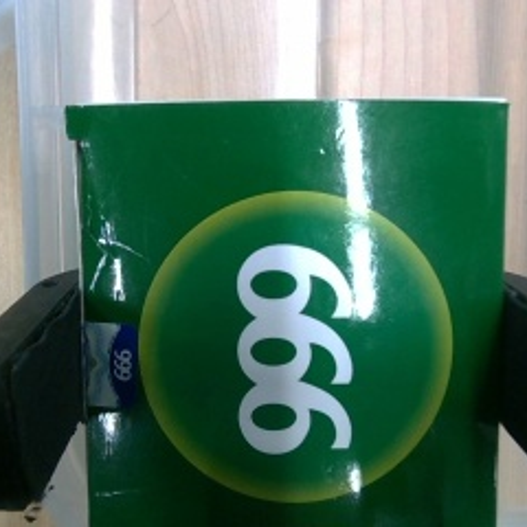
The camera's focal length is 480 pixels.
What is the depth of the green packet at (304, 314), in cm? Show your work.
Real size ~ 7.1 cm
Opposite edges: (84, 314), (499, 314)
Size in the image = 499 - 84 = 415 px
Distance from the camera = focal length * real size / size in the image = 480 * 7.1 / 415 = 8.2 cm
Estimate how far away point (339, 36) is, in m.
0.194
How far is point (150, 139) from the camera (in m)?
0.077
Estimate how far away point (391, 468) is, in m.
0.082
